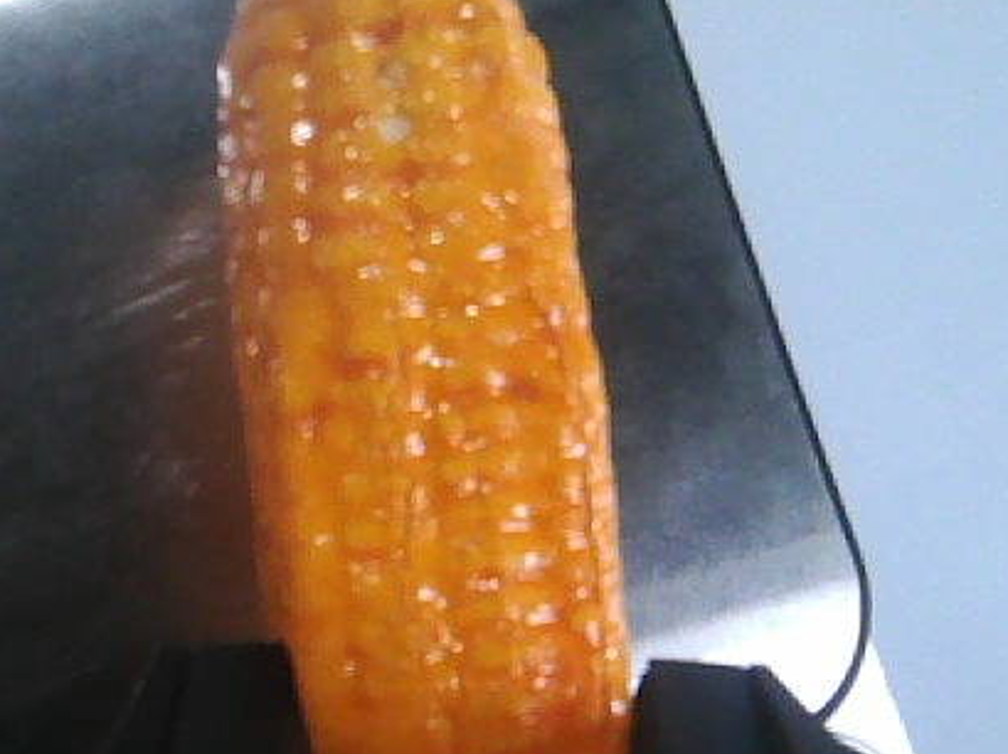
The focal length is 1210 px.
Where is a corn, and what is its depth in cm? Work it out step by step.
Location: (425, 400)
Edge pixels: (257, 518), (612, 477)
Apparent size = √((612 − 257)² + (518 − 477)²) = 357 px
Real size ≈ 3.1 cm
Depth = focal length × real size / apparent size = 1210 × 3.1 / 357 = 10.5 cm
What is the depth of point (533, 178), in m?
0.11
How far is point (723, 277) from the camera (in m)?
0.19
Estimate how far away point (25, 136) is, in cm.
15.3
